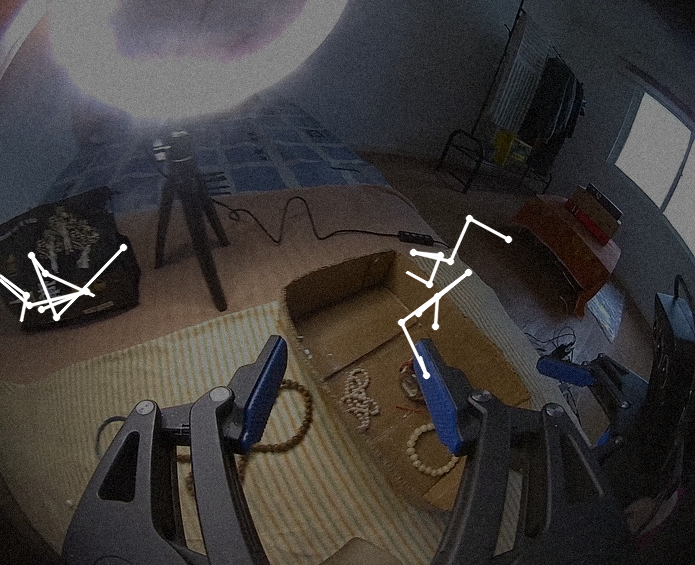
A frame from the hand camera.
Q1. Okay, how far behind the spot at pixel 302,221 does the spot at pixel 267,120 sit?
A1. ~449 millimetres

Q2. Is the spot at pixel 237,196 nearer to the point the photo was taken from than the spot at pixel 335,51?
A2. Yes

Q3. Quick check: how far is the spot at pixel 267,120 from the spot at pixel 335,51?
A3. ~761 millimetres

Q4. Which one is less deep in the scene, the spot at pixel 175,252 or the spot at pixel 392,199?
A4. The spot at pixel 175,252

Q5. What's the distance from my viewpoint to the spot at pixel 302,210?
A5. ~467 millimetres

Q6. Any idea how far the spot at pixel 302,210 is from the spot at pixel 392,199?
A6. ~221 millimetres

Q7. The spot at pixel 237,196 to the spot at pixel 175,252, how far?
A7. ~181 millimetres

